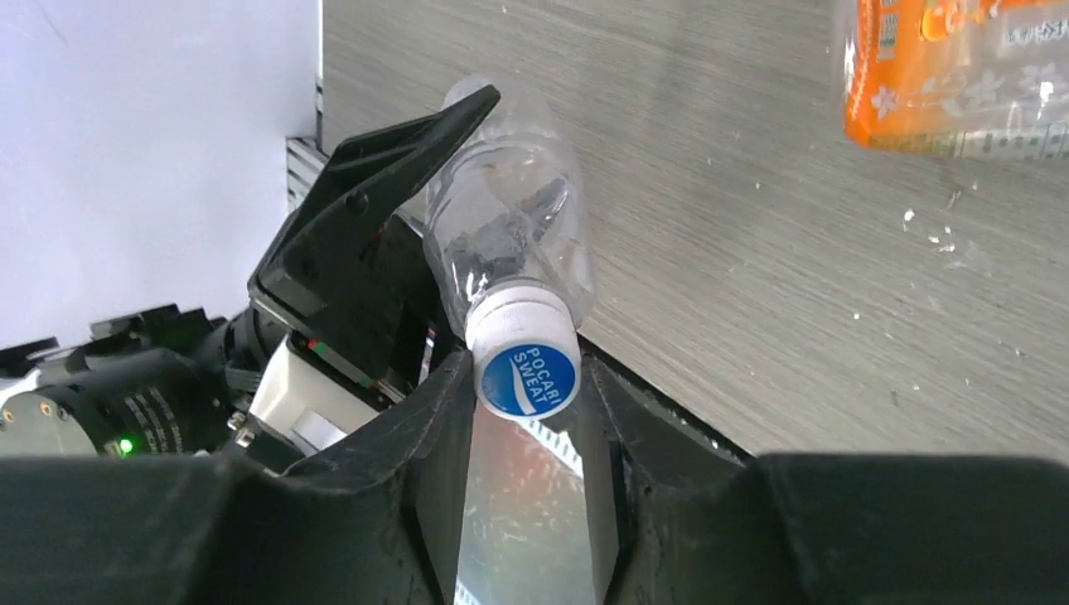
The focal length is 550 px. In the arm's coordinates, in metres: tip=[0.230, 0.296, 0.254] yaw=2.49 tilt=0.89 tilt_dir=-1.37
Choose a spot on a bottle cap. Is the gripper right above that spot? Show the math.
Bottle cap: pixel (521, 337)
Going straight down, the gripper lands at: (526, 365)
Error right in the image ~ 0.004 m
Error up in the image ~ 0.012 m
Image right, in the arm's axes = (cos(yaw), sin(yaw)) = (cos(2.49), sin(2.49)) = (-0.795, 0.606)
Image up, in the arm's axes = (-sin(yaw), cos(yaw)) = (-0.606, -0.795)
Move = error right * image right + error up * image up = 0.004 * (-0.795, 0.606) + 0.012 * (-0.606, -0.795) = (-0.010, -0.007) m
Target = tip + move = (0.230, 0.296) + (-0.010, -0.007) = (0.220, 0.289) m
Length of the move = sqrt((-0.010)**2 + (-0.007)**2) = 0.012 m
Lined up (within 0.02 m)? 0.012 < 0.02, so yes
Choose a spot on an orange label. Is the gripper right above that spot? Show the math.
Orange label: pixel (948, 56)
Going straight down, the gripper lands at: (526, 365)
Error right in the image ~ 0.055 m
Error up in the image ~ 0.088 m
Image right, in the arm's axes = (cos(yaw), sin(yaw)) = (cos(2.49), sin(2.49)) = (-0.795, 0.606)
Image up, in the arm's axes = (-sin(yaw), cos(yaw)) = (-0.606, -0.795)
Move = error right * image right + error up * image up = 0.055 * (-0.795, 0.606) + 0.088 * (-0.606, -0.795) = (-0.097, -0.037) m
Target = tip + move = (0.230, 0.296) + (-0.097, -0.037) = (0.133, 0.259) m
Length of the move = sqrt((-0.097)**2 + (-0.037)**2) = 0.104 m
Lined up (within 0.02 m)? 0.104 >= 0.02, so no
